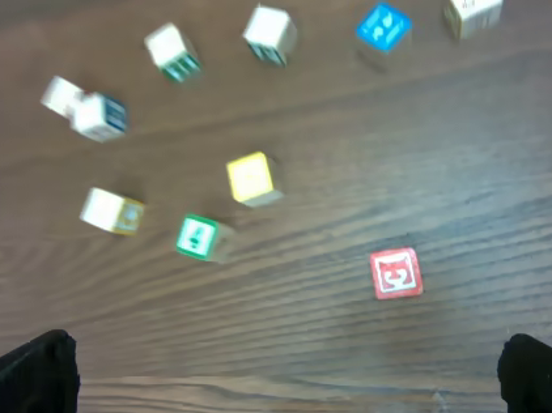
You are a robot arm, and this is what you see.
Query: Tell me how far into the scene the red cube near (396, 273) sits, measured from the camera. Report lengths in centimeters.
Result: 27.4
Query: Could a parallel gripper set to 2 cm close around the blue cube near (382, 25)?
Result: No.
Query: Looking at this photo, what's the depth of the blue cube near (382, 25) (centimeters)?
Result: 31.0
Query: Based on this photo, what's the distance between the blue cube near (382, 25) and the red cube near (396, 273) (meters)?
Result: 0.179
